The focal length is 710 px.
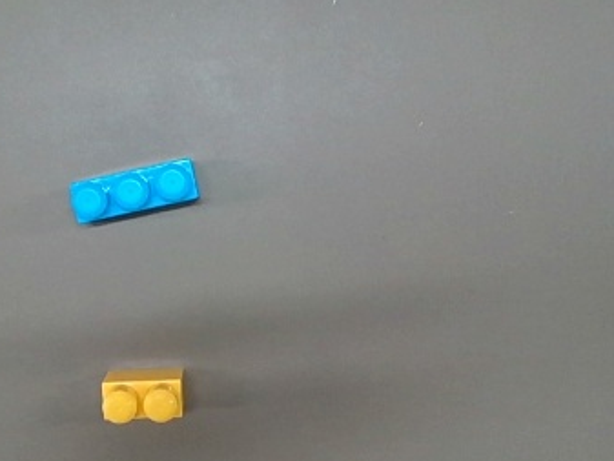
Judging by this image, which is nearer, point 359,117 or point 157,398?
point 157,398

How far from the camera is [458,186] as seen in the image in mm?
597

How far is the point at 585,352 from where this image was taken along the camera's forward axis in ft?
2.044

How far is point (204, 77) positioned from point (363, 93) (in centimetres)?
12.7

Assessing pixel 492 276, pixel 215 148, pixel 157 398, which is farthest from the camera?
pixel 492 276

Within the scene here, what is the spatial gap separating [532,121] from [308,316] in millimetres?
240

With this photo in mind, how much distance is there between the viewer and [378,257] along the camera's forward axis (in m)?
0.593

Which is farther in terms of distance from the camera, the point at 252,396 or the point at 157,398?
the point at 252,396

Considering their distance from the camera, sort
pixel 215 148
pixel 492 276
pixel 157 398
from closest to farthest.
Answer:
1. pixel 157 398
2. pixel 215 148
3. pixel 492 276

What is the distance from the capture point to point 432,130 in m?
0.591

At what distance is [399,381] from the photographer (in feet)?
1.979

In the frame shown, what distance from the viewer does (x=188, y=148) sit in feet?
1.854

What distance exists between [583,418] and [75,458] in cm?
43.4

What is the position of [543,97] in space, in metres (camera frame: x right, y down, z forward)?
(0.188, -0.106, 0.601)

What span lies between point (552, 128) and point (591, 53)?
65 millimetres

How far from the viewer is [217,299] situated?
1.895 feet

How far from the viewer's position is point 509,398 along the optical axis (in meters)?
0.617

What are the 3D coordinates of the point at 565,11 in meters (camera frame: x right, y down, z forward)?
(0.203, -0.173, 0.598)

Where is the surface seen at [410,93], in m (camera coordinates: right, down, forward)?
(0.081, -0.109, 0.586)

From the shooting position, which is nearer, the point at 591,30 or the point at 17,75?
the point at 17,75

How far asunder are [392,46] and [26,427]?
43.4 cm

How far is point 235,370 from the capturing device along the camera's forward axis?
0.584m

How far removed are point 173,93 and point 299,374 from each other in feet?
0.828
